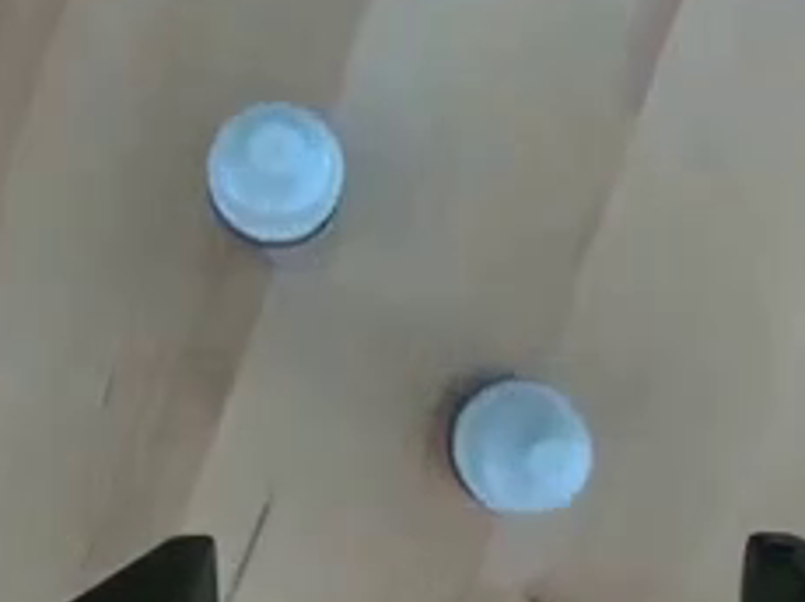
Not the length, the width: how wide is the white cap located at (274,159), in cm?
1.6 centimeters
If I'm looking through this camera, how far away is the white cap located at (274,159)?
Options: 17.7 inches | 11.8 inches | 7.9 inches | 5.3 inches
5.3 inches
